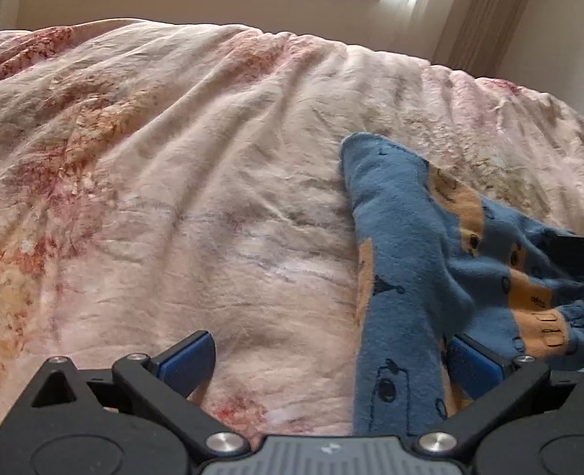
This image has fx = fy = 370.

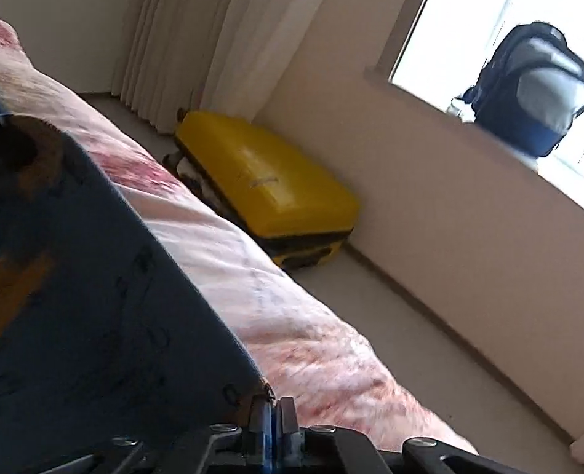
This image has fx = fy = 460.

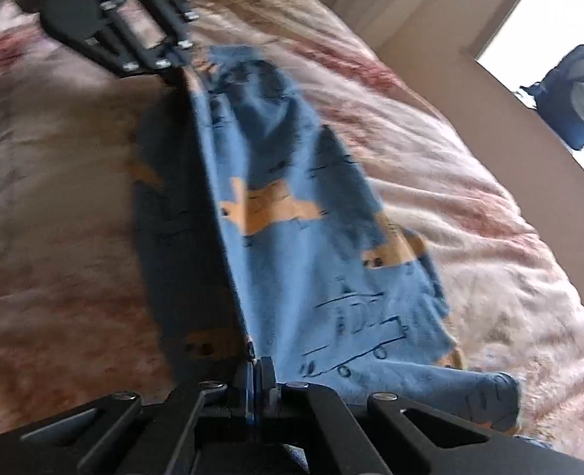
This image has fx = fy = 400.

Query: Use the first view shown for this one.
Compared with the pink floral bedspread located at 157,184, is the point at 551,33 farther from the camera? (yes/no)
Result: yes
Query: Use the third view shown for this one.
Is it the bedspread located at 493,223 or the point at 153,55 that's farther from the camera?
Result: the bedspread located at 493,223
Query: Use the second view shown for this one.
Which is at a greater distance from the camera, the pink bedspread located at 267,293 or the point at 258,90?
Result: the point at 258,90
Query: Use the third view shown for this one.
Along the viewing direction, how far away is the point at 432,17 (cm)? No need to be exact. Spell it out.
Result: one hundred fifty-two centimetres
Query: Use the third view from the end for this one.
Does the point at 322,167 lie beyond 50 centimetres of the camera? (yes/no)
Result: no
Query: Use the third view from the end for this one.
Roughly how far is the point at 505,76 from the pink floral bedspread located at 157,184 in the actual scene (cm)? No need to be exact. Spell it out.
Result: one hundred seventy-two centimetres
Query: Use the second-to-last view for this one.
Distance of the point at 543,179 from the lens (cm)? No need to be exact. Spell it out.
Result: one hundred twenty-two centimetres
